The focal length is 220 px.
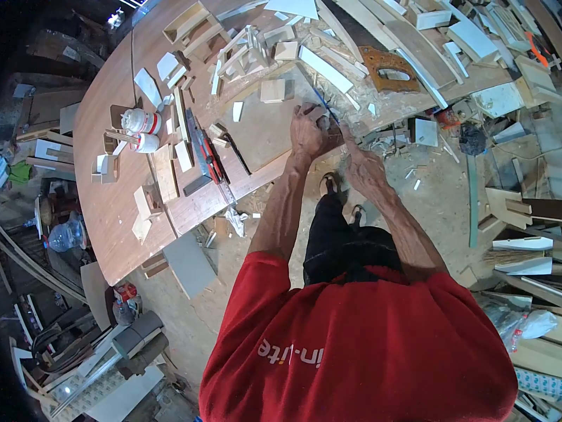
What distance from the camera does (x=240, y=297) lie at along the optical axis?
28.1 cm

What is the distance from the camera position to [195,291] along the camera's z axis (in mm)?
1733

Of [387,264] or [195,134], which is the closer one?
[387,264]

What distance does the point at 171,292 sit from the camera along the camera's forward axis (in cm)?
180.6

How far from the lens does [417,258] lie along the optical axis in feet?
1.03

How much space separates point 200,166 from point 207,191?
2.91 inches

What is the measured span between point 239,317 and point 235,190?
1.265ft

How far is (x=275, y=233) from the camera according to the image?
35.9 cm

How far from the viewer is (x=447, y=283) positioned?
0.881ft

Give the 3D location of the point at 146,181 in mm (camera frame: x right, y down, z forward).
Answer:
(-494, -107, 672)

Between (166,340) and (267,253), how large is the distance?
2496 mm

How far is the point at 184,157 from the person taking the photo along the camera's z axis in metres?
0.59

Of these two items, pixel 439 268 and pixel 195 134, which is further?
pixel 195 134

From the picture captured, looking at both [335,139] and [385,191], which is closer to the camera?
[385,191]

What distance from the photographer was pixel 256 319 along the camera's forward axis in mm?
235

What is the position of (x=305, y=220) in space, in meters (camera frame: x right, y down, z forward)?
(0.145, 0.057, 1.273)

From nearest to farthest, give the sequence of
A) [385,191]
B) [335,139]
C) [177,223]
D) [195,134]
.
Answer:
[385,191], [335,139], [195,134], [177,223]

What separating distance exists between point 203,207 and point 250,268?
34.7cm

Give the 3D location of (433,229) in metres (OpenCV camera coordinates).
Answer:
(0.929, 0.110, 1.088)

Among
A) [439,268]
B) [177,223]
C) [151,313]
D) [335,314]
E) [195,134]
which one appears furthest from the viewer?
[151,313]

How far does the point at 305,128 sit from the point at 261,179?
0.618 feet

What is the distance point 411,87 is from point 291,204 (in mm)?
383

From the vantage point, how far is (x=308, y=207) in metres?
1.29
